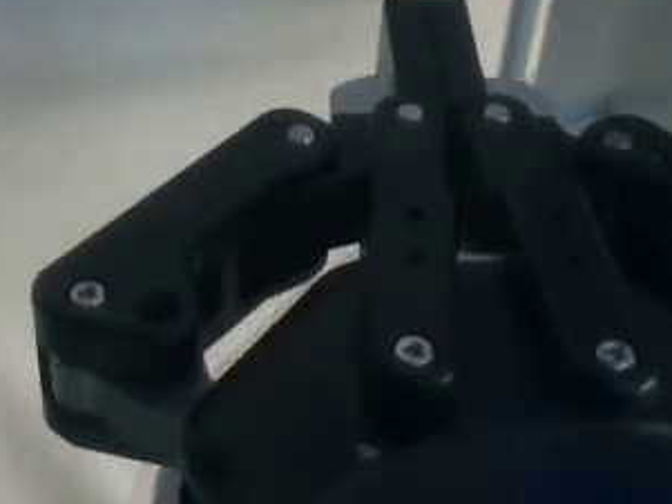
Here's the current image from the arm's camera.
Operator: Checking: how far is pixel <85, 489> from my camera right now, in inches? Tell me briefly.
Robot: Around 27.5 inches.
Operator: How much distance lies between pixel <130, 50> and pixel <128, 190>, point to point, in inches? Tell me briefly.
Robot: About 3.0 inches, straight-line.
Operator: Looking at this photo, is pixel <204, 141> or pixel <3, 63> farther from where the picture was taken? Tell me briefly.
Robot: Pixel <204, 141>.
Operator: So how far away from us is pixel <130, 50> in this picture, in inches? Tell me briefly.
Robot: 21.2 inches, roughly.
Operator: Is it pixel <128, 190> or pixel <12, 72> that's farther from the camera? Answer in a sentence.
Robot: Pixel <128, 190> is further away.
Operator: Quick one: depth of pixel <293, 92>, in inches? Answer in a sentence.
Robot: Pixel <293, 92> sits about 24.3 inches away.
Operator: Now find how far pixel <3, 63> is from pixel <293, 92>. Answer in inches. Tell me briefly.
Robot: Roughly 6.2 inches.
